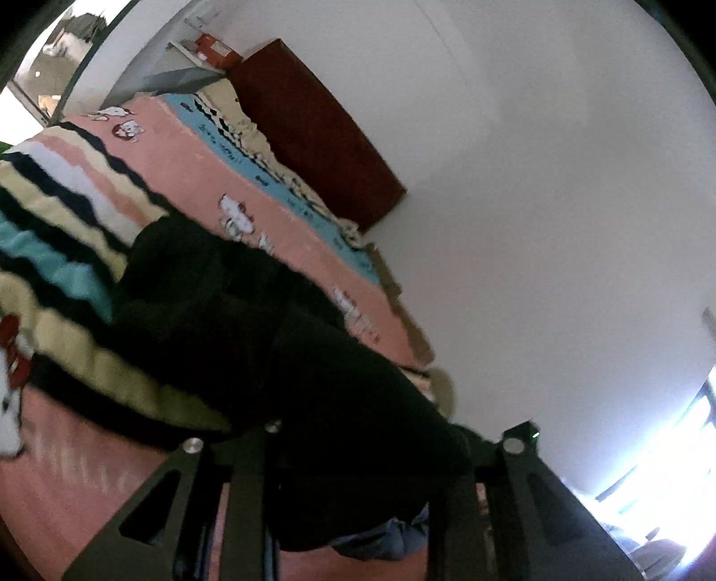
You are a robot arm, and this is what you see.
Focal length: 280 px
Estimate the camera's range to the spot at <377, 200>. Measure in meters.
1.898 m

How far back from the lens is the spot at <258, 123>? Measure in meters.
1.277 m

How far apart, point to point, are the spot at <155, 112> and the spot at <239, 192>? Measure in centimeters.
43.6 cm

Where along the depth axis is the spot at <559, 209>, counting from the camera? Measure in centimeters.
109.7 cm

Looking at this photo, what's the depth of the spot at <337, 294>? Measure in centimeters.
102.9 cm

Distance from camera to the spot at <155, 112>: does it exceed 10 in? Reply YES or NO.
YES

